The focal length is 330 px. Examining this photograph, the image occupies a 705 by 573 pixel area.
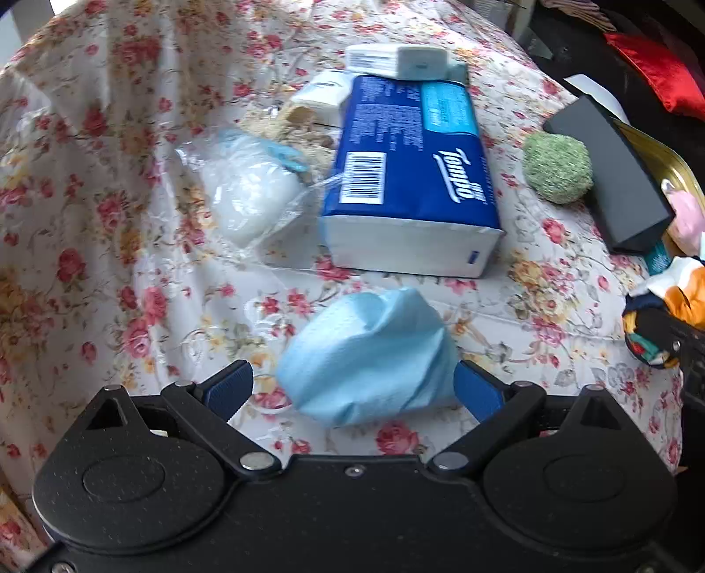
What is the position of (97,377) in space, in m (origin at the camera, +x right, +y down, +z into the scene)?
(-0.167, 0.058, 0.158)

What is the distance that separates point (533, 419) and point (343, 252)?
0.135m

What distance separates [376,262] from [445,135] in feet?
0.292

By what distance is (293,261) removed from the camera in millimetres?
205

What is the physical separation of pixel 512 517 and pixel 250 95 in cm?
36.6

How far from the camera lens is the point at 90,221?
0.170 meters

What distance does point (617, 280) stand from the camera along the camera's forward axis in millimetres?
199

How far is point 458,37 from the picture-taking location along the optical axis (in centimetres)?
36.4

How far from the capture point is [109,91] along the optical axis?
164 millimetres

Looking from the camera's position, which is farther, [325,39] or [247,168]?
[325,39]

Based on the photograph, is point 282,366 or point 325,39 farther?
point 325,39

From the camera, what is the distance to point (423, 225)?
156 mm

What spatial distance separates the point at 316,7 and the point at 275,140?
42.4cm

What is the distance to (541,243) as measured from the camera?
0.211 m

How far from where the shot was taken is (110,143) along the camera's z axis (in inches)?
6.93

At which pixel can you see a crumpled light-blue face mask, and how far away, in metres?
(366, 357), 0.127 metres

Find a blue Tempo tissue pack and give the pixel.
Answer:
[410,176]

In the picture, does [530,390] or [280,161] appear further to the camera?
[280,161]

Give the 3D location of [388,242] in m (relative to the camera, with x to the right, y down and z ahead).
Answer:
(0.018, -0.024, 0.173)
